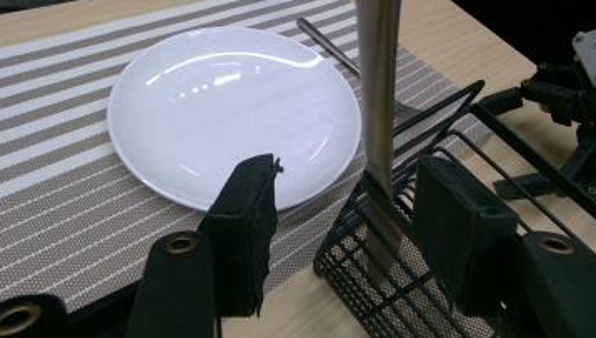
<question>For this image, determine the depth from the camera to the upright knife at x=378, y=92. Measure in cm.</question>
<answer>approximately 10.3 cm</answer>
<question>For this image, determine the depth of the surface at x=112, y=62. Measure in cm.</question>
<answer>approximately 33.0 cm</answer>
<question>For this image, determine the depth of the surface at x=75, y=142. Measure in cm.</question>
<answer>approximately 27.9 cm</answer>
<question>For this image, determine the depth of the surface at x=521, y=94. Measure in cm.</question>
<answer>approximately 33.2 cm</answer>
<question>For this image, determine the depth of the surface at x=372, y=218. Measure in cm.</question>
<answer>approximately 15.3 cm</answer>
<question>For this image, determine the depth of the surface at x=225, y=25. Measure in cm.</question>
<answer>approximately 37.9 cm</answer>
